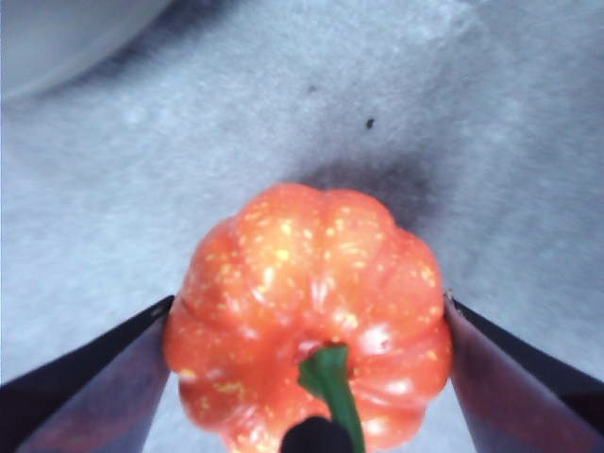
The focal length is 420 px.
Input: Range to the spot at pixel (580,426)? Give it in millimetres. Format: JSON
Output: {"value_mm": 78}
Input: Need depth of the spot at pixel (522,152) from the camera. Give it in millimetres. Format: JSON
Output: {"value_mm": 154}
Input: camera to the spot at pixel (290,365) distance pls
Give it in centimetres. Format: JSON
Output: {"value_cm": 9.9}
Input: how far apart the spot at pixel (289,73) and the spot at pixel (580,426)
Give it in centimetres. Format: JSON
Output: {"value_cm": 13.3}
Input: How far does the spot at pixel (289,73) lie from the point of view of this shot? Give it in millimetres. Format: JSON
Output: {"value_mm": 155}
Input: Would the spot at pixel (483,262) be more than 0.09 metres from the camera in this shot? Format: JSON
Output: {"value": true}
